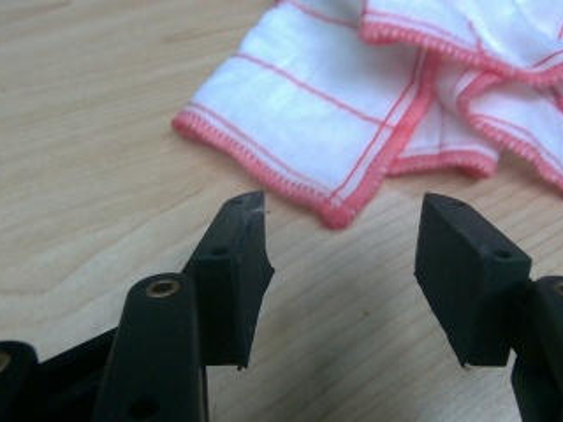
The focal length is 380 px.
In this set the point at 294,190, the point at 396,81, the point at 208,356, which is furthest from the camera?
the point at 396,81

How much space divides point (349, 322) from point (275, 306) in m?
0.02

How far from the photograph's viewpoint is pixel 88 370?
6.5 centimetres

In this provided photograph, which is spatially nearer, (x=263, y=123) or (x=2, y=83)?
(x=263, y=123)

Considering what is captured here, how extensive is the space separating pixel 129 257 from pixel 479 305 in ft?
0.35

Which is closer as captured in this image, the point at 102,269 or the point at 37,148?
the point at 102,269

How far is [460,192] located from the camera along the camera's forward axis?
0.14 metres

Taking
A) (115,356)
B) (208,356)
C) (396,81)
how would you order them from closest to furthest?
(115,356) < (208,356) < (396,81)

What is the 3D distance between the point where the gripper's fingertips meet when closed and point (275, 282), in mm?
28

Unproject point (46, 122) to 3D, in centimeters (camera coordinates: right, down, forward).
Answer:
(-9.7, -3.7, 16.2)

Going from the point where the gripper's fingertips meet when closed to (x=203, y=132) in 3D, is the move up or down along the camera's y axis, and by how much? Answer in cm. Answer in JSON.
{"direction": "up", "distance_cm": 3.6}

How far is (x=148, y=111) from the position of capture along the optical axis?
164 millimetres

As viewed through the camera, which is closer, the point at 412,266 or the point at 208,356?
the point at 208,356

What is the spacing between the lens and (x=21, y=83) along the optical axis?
0.17 metres

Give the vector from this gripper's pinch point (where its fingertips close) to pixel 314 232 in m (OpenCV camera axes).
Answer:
(-0.007, 0.001, 0.020)

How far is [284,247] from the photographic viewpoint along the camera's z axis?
129mm

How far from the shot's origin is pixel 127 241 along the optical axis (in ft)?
0.43

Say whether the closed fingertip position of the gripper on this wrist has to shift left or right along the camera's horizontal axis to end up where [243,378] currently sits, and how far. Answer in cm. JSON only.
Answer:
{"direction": "left", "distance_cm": 2.9}

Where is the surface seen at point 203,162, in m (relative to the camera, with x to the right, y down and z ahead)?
(-0.030, -0.019, 0.149)

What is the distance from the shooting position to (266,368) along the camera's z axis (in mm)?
110

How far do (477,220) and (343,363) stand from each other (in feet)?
0.19

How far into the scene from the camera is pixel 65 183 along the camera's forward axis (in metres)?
0.15

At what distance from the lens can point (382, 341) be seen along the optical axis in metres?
0.11

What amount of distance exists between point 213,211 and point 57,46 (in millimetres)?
126

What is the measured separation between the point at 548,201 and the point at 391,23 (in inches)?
3.44

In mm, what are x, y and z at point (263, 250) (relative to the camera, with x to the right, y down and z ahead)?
(-5, 10, 97)
